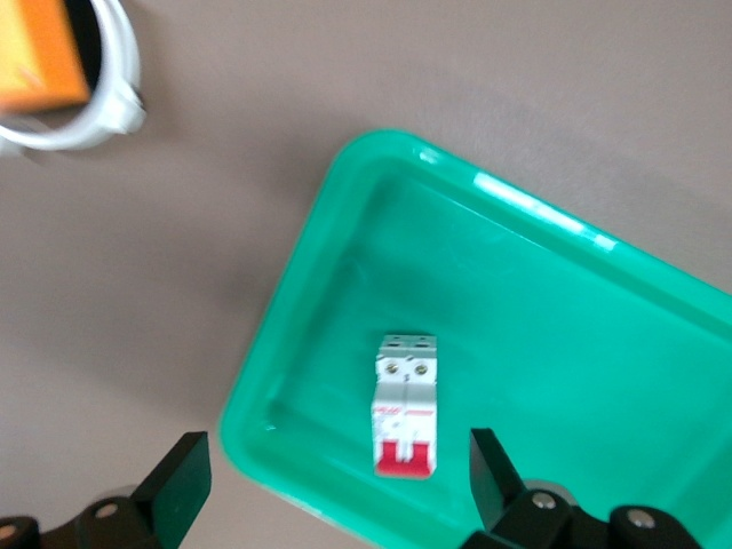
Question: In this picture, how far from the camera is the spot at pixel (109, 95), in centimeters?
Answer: 28 centimeters.

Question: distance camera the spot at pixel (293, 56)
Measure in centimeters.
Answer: 27 centimeters.

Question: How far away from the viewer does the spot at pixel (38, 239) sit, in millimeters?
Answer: 329 millimeters.

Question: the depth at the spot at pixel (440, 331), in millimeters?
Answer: 301 millimeters.

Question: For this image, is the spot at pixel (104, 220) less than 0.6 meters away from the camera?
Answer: Yes.

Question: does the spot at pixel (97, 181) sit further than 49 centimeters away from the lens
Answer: No.

